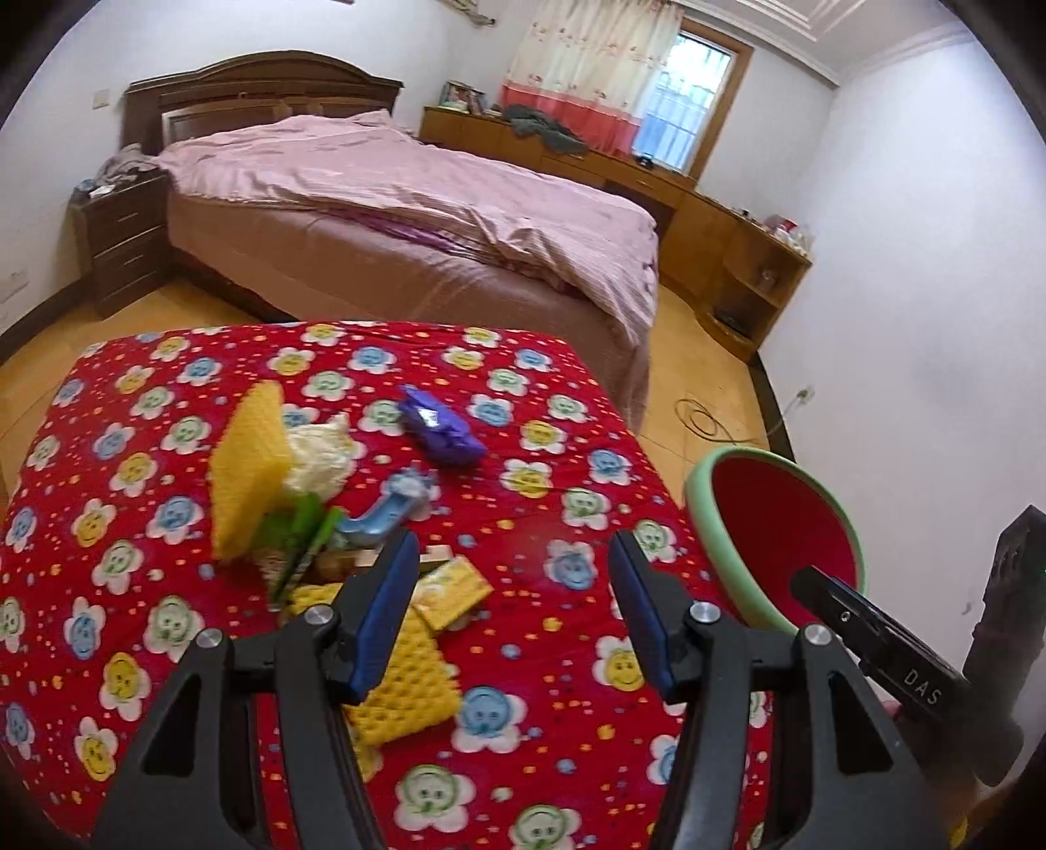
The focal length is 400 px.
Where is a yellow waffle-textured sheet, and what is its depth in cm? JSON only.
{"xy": [406, 687], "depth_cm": 14.8}
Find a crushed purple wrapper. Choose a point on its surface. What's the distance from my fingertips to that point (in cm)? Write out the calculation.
Where the fingertips would meet: pixel (517, 537), depth ≈ 13.1 cm
Crushed purple wrapper: pixel (440, 435), depth ≈ 27.0 cm
Forward = object depth − fingertip depth = 27.0 − 13.1 = 13.9 cm
Right of the fingertips ≈ -5.3 cm
Down from the fingertips ≈ -3.3 cm
Total distance = √(forward² + right² + down²) = √(13.9² + (-5.3)² + (-3.3)²) = 15.2 cm
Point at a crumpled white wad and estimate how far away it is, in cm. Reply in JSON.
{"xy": [321, 452], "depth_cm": 20.3}
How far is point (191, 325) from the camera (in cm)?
105.7
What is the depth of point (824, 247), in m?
1.610
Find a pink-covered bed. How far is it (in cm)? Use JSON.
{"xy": [406, 216], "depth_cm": 86.9}
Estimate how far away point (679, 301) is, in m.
2.700
